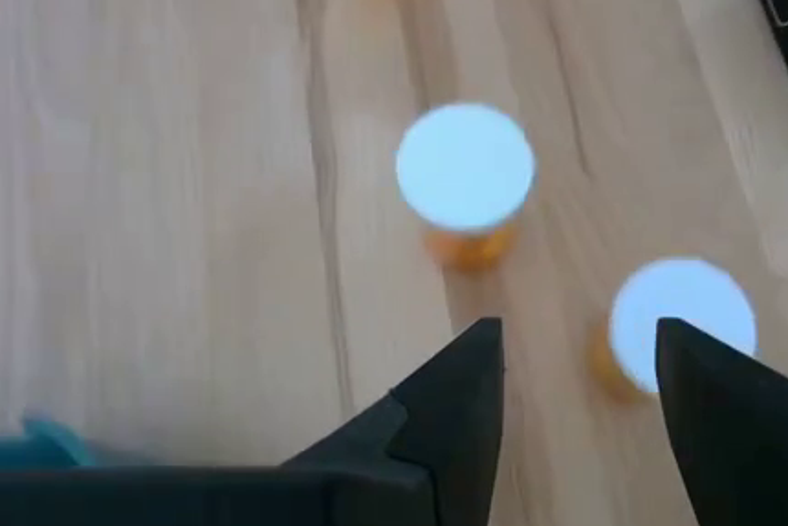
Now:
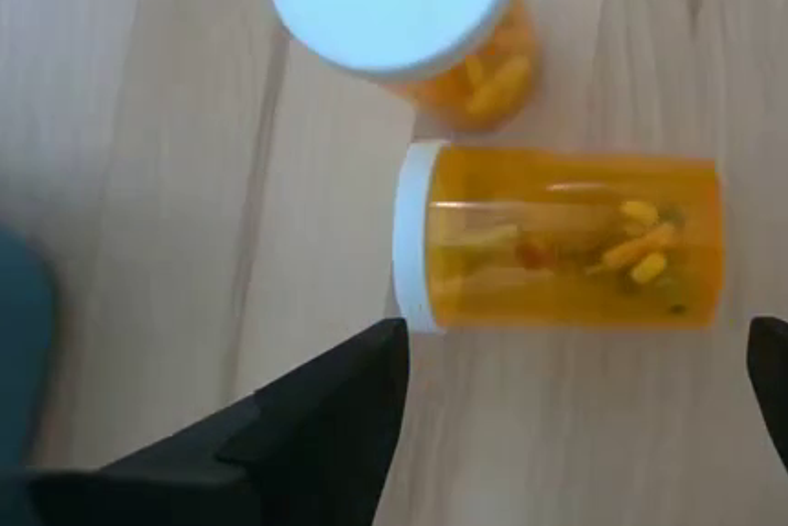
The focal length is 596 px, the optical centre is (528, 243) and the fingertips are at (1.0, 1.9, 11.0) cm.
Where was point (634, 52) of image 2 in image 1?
[566, 210]
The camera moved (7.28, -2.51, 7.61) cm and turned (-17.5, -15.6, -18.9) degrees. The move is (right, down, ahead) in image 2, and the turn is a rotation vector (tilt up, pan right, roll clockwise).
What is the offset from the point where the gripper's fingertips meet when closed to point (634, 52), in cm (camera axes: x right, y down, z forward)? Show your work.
Match in image 1: (566, 210)
Lens distortion: small
Corrected for the turn = (566, 210) rotated by (17.5, 15.6, 18.9) degrees = (785, 58)
Disparity in x = 785 - 634 = 151 px
Pixels from centre = 785 - 528 = 257 px
Depth = (focal length * move right - pixels from centre * move ahead) / disparity = (596 * 7.28 - 257 * 7.61) / 151 = (4338.88 - 1955.77) / 151 = 2383.11 / 151 = 15.8 cm
Right of the camera = (x - centre x) * depth / focal length = (634 - 528) * 15.8 / 596 = 2.8 cm
Down from the camera = (y - centre y) * depth / focal length = (52 - 243) * 15.8 / 596 = -5.1 cm
Offset = (right, down, depth) - fingertips = (2.8, -5.1, 15.8) - (1.0, 1.9, 11.0) = (1.8, -7.0, 4.8) cm
Between the fingers? no
